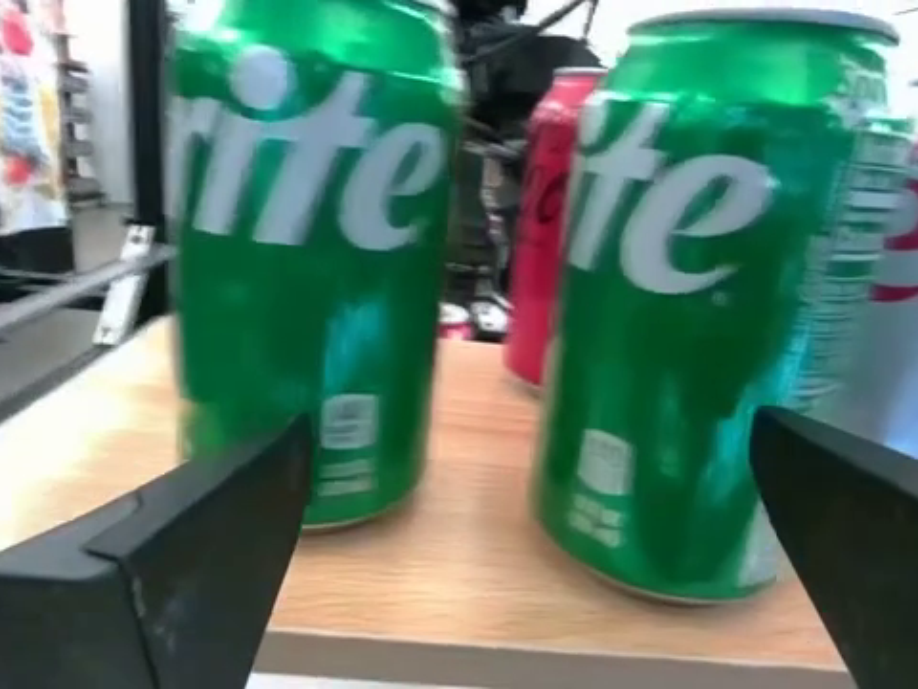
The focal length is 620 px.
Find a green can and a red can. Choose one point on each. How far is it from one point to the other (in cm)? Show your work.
Green can: pixel (741, 163), depth ≈ 11.3 cm
Red can: pixel (553, 121), depth ≈ 23.5 cm
Difference across the image ≈ 5.4 cm
Depth difference = 23.5 - 11.3 = 12.2 cm
Distance = √(difference across the image² + depth difference²) = √(5.4² + 12.2²) = 13.3 cm
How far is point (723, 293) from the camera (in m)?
0.121
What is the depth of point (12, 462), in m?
0.169
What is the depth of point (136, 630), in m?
0.062
